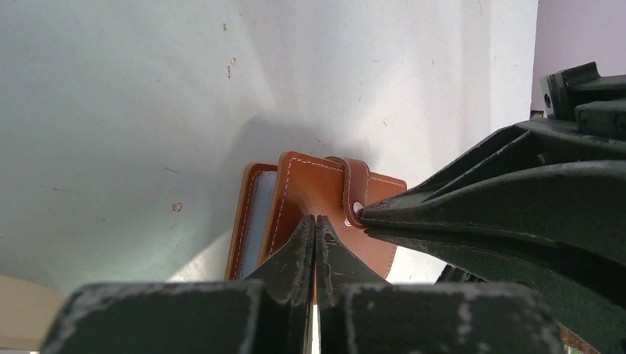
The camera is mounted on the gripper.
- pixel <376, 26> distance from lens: 19.6 centimeters
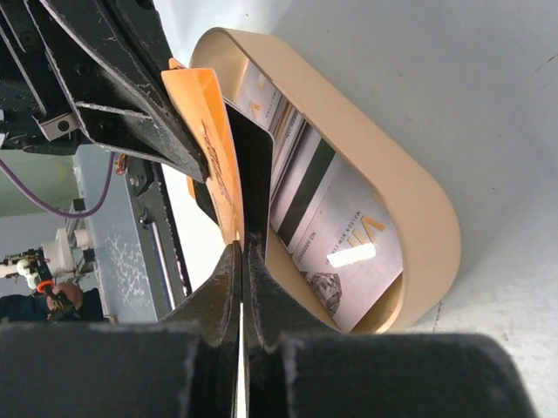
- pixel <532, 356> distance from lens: 14.2 centimeters
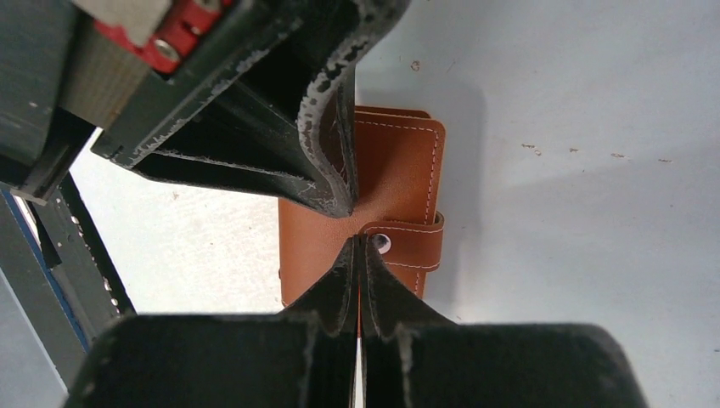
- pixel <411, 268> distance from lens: 15.1 centimeters
